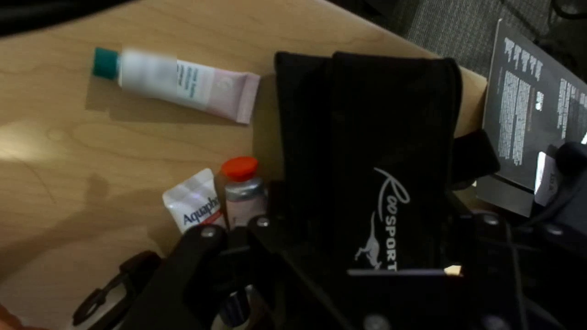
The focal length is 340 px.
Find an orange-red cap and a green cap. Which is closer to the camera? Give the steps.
Orange-red cap: pixel (240, 167), depth ≈ 16.2 cm
Green cap: pixel (105, 63), depth ≈ 13.0 cm
Comparison: 13.0 < 16.2
Closer to the camera: green cap
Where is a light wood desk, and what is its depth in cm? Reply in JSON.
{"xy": [55, 155], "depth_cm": 14.2}
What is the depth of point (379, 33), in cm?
18.7
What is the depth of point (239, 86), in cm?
16.0
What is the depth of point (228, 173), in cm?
16.2
